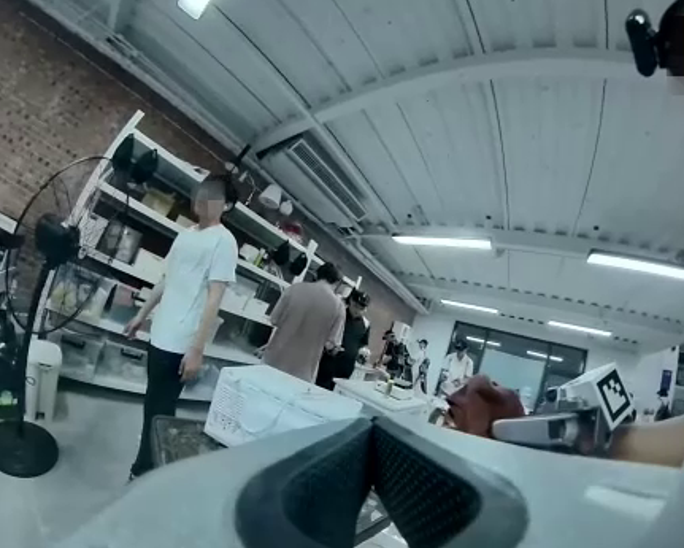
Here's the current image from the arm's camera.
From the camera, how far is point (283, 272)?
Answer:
2683 mm.
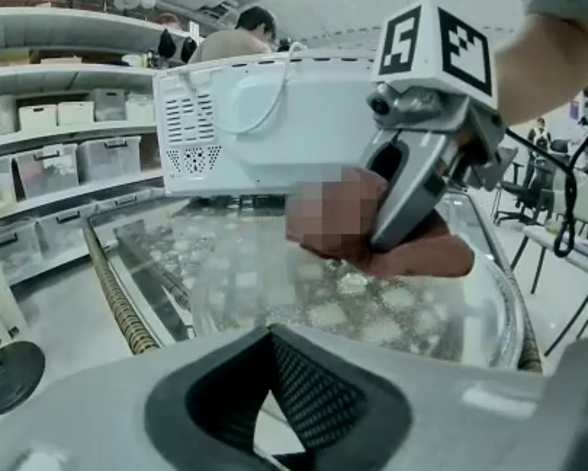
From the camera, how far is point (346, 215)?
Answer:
165 mm.
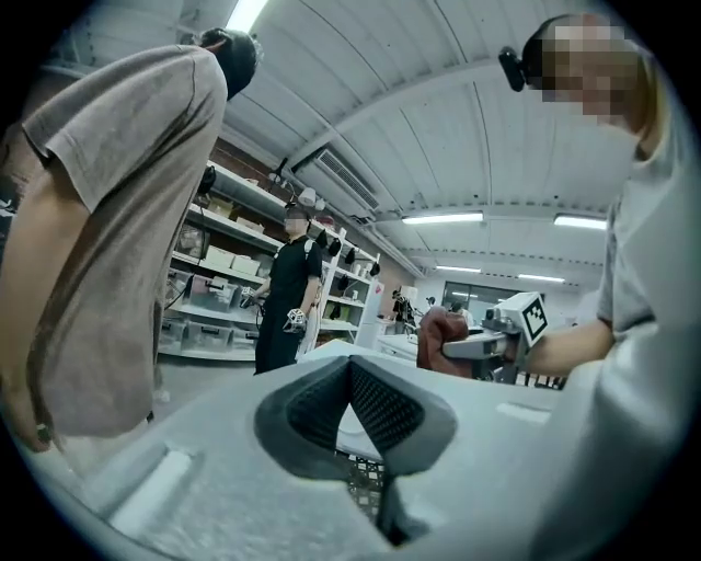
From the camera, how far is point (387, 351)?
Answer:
1468 mm.
